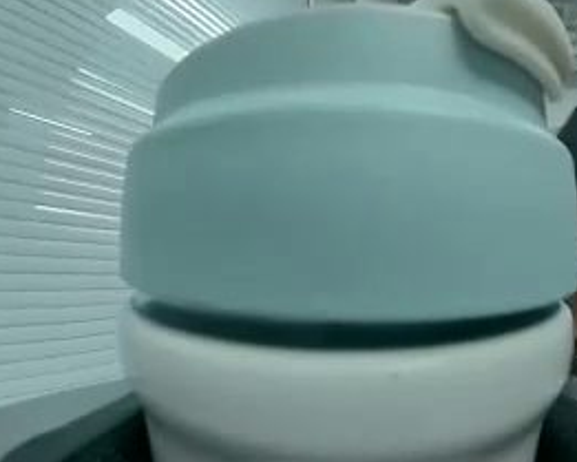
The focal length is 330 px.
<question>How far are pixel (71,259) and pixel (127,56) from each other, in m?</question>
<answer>0.338</answer>
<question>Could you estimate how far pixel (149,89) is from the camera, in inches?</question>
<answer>21.4</answer>
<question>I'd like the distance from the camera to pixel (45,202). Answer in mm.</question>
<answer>402</answer>
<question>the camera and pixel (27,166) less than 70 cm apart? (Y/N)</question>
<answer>Y</answer>
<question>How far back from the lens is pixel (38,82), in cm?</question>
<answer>38.4</answer>
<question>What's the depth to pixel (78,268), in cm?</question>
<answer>43.9</answer>
